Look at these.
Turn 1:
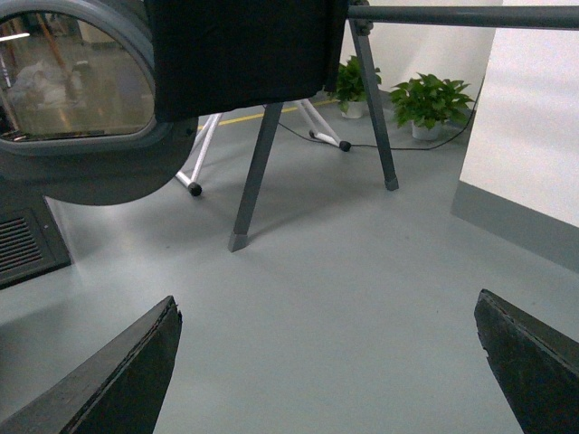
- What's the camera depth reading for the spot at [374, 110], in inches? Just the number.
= 42.9
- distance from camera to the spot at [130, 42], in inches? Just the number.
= 25.4
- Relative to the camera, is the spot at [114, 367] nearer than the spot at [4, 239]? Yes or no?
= yes
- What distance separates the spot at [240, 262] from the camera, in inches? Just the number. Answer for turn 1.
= 40.7
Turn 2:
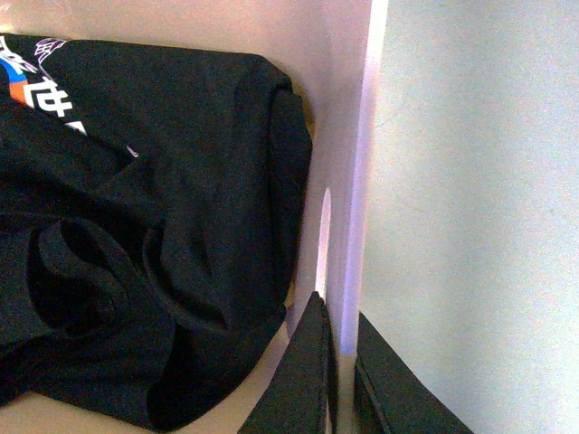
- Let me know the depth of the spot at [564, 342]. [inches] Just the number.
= 13.3
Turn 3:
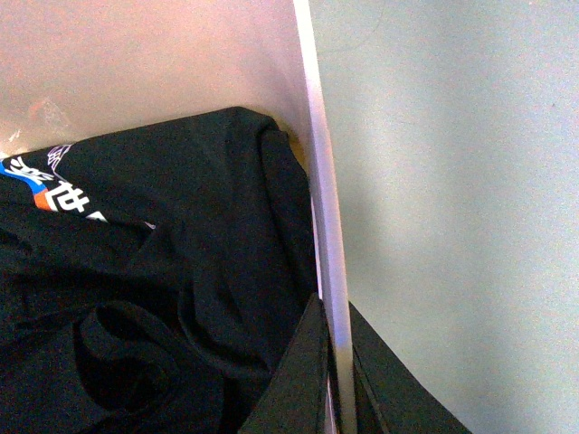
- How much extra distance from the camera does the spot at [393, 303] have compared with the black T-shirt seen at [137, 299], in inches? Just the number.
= 3.1
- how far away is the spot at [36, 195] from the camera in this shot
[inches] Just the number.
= 10.2
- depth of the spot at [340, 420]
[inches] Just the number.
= 3.1
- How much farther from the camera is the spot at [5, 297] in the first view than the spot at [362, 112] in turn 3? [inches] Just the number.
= 24.8
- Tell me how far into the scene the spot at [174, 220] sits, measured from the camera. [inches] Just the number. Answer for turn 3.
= 9.3
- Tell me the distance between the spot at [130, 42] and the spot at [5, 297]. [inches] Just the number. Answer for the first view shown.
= 30.5
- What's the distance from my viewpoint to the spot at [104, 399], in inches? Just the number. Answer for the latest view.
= 8.4
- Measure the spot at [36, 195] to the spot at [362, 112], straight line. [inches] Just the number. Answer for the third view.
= 10.7
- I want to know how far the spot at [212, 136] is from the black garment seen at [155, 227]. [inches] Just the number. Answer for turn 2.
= 3.0
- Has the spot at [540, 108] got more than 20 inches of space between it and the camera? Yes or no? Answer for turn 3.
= no
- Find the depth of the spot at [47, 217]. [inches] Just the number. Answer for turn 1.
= 40.7
